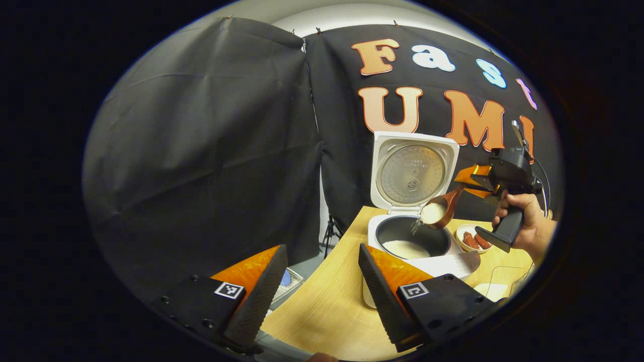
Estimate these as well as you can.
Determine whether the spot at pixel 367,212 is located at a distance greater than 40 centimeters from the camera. yep
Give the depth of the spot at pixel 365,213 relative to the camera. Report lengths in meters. 0.77 meters
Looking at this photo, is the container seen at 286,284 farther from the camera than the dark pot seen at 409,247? yep
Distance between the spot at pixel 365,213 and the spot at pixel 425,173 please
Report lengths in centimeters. 44 centimeters
